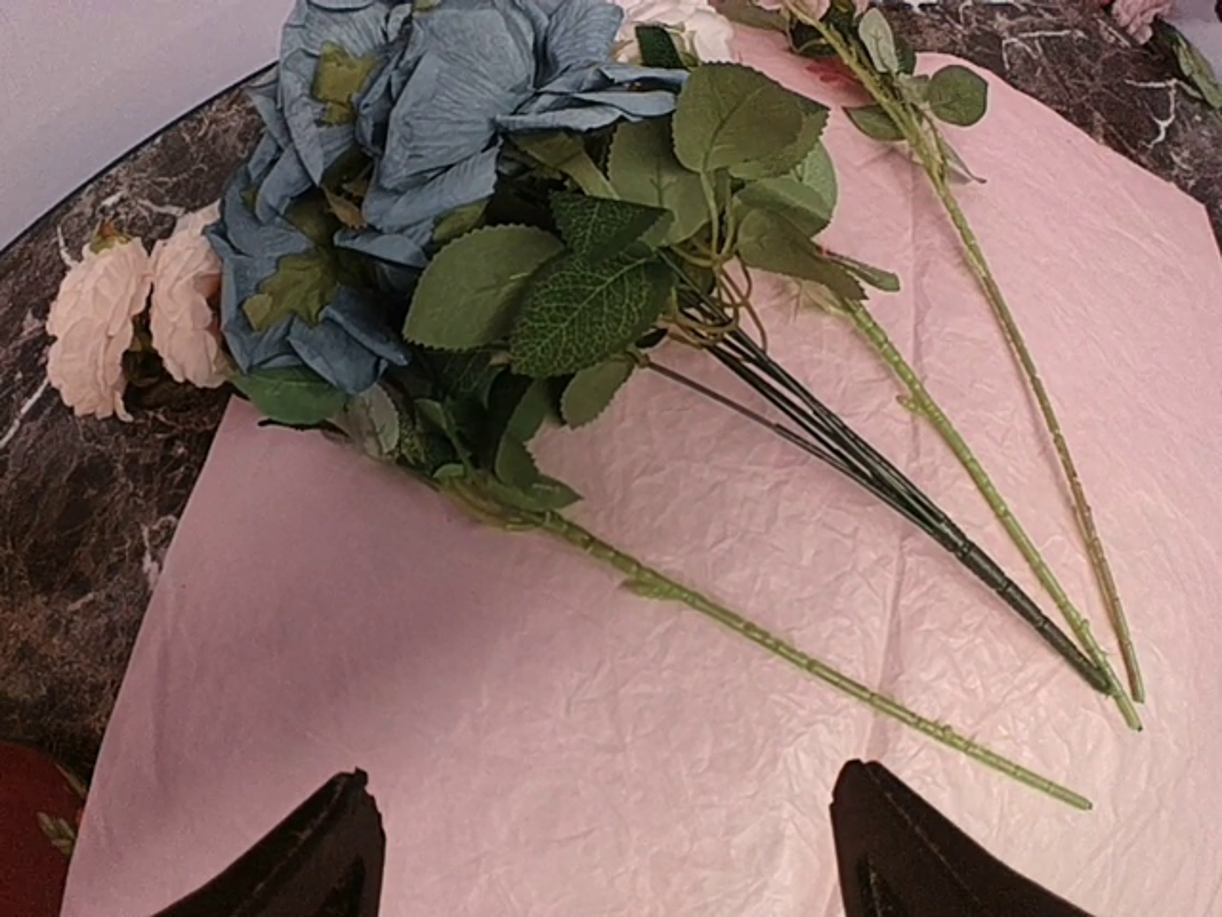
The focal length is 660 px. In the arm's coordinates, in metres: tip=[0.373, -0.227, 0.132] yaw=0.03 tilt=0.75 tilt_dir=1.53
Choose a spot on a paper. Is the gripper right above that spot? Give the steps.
Paper: pixel (575, 746)
Spot straight below the gripper: (589, 741)
Offset right in the picture ≈ -0.004 m
Offset up in the picture ≈ -0.002 m
Picture right, in the arm's axes = (cos(yaw), sin(yaw)) = (cos(0.03), sin(0.03)) = (1.000, 0.030)
Picture up, in the arm's axes = (-sin(yaw), cos(yaw)) = (-0.030, 1.000)
Move = offset right × picture right + offset up × picture up = -0.004 × (1.000, 0.030) + (-0.002) × (-0.030, 1.000) = (-0.004, -0.002) m
Target = tip + move = (0.373, -0.227) + (-0.004, -0.002) = (0.369, -0.229) m
Distance to move = √((-0.004)² + (-0.002)²) = 0.004 m
Lined up (within 0.02 m)? 0.004 < 0.02, so yes
